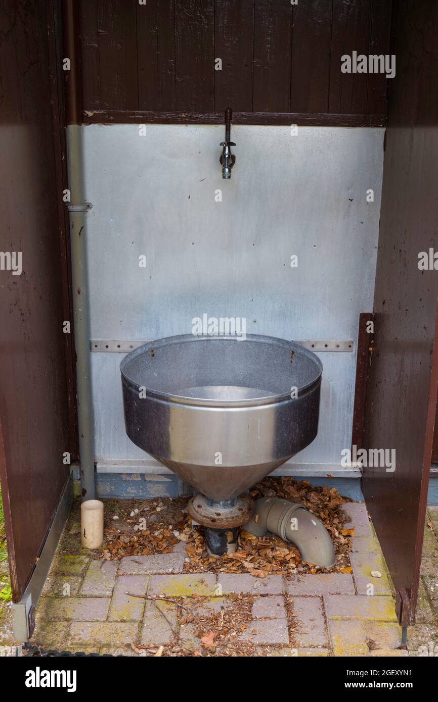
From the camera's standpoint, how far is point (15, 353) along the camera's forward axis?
9.39 ft

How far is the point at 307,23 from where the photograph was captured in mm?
3436

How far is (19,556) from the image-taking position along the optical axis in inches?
113

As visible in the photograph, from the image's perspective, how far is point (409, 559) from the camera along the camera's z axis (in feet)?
10.1

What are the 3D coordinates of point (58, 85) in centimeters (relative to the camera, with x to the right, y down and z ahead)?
(-83, -138, 345)

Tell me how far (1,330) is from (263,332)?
1651 mm

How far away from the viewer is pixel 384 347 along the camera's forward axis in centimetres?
359

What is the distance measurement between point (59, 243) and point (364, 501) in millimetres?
2382

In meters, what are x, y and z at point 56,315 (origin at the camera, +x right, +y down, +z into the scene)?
(-0.89, -0.19, 3.65)

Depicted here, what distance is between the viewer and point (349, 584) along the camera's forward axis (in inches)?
134

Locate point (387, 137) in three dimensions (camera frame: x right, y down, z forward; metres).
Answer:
(0.89, -1.13, 3.52)

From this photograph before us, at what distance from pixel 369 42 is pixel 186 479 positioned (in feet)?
8.00

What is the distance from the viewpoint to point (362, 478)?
4.08 meters

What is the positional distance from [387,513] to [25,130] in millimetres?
2616

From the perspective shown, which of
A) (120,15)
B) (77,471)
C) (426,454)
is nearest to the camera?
(426,454)

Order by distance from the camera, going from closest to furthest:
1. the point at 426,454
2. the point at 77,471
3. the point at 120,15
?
the point at 426,454 < the point at 120,15 < the point at 77,471

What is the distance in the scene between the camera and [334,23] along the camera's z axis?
343 centimetres

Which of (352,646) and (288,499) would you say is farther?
(288,499)

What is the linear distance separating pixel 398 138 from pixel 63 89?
1.73 metres

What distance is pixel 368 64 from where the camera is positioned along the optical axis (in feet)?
11.5

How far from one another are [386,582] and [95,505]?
1.59 metres

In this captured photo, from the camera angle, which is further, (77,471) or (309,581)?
(77,471)

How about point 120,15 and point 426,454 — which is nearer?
point 426,454
